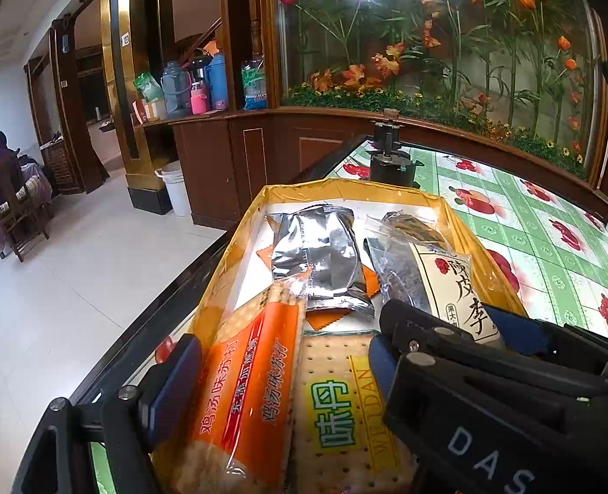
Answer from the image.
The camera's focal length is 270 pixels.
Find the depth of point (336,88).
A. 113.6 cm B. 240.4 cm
A.
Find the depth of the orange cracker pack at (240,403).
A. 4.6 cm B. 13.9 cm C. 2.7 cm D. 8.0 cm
D.
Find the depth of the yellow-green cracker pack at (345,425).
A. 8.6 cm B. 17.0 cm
A.
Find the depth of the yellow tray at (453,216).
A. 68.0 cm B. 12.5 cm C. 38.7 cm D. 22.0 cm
D.
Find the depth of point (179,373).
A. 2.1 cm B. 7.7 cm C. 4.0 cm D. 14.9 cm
B.
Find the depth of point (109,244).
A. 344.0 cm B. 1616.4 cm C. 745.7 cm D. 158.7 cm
D.
